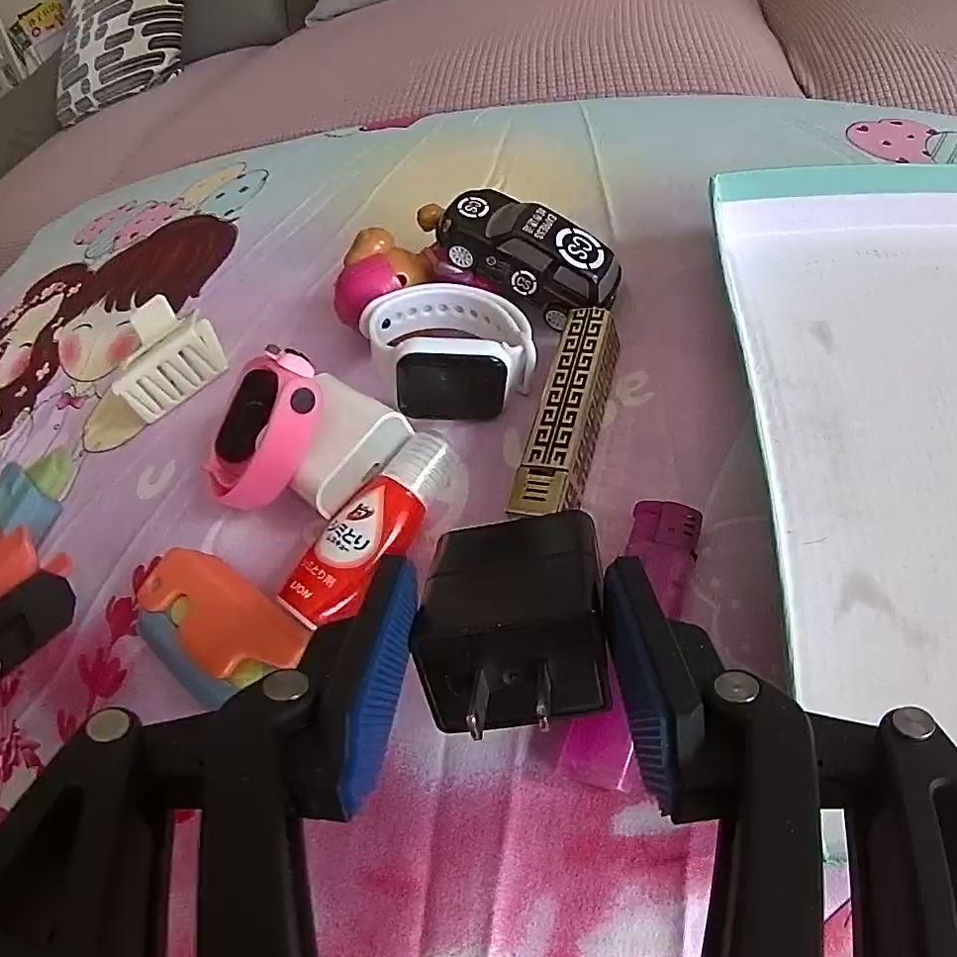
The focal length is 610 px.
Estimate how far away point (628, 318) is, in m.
0.23
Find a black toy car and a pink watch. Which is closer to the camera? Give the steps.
Black toy car: at (549, 264), depth ≈ 21.2 cm
Pink watch: at (274, 412), depth ≈ 17.9 cm
Comparison: 17.9 < 21.2
Answer: pink watch
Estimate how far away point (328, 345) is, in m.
0.26
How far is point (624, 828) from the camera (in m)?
0.12
